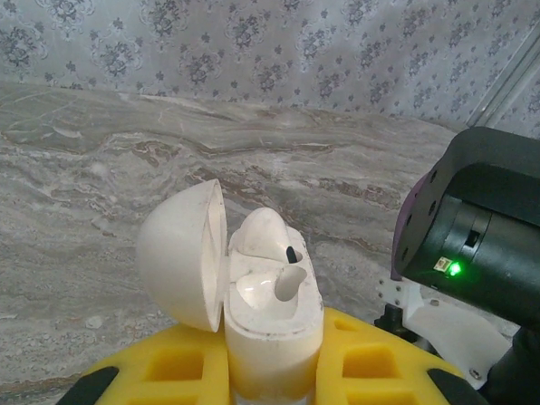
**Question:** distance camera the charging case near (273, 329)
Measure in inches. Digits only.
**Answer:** 2.7

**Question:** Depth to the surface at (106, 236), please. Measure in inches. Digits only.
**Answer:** 11.9

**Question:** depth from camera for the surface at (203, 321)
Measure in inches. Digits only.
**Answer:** 2.9

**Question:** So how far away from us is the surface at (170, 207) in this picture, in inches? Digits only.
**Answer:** 3.1

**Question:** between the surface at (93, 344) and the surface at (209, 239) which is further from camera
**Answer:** surface at (93, 344)

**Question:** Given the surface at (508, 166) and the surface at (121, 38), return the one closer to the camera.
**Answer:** surface at (508, 166)

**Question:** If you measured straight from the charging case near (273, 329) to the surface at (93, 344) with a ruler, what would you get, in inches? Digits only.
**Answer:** 8.6

